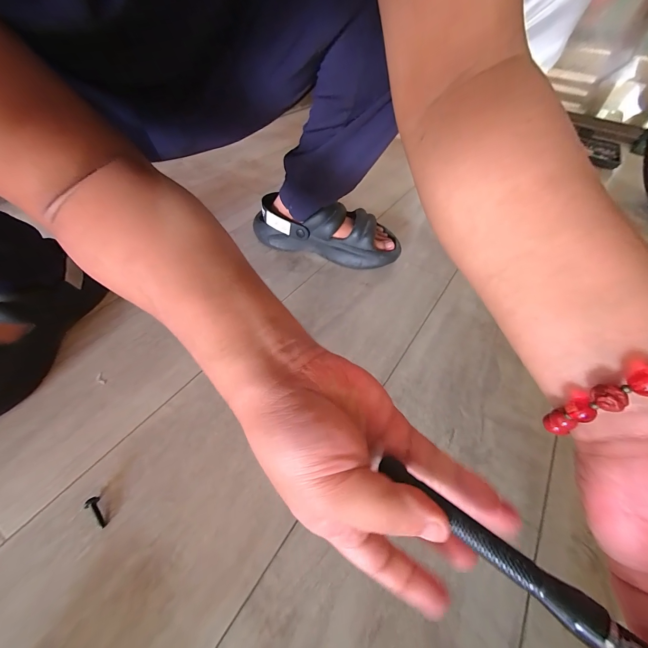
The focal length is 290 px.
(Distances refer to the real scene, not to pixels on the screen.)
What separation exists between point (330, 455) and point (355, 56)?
0.369m

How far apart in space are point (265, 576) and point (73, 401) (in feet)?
0.944

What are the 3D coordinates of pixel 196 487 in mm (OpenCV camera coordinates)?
(-127, 163, 291)

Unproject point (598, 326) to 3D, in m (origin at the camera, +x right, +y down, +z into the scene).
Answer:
(0.115, 0.001, 0.122)

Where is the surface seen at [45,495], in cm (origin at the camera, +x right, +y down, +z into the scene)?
(-26.7, 16.4, 27.9)

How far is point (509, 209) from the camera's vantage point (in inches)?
5.96

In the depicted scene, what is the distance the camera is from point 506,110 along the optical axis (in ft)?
0.545

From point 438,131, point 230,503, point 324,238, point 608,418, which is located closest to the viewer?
point 608,418

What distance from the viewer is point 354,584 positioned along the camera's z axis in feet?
0.815

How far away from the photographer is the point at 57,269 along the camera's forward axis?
365mm

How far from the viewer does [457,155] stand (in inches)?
6.88

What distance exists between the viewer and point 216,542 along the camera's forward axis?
10.42 inches

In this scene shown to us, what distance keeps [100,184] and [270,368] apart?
184mm

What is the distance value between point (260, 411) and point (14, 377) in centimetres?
36.9

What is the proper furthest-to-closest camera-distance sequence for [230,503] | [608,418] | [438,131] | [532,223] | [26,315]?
[26,315] → [230,503] → [438,131] → [532,223] → [608,418]

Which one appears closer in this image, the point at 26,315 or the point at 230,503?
the point at 230,503

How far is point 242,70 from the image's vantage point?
301 mm

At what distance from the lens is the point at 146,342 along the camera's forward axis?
1.323ft

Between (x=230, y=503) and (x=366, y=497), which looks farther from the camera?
(x=230, y=503)

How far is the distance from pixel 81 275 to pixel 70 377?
5.42 inches

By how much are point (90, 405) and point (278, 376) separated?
31.8 cm

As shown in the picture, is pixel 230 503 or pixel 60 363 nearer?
pixel 230 503

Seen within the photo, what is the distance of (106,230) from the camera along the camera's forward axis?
19.7cm
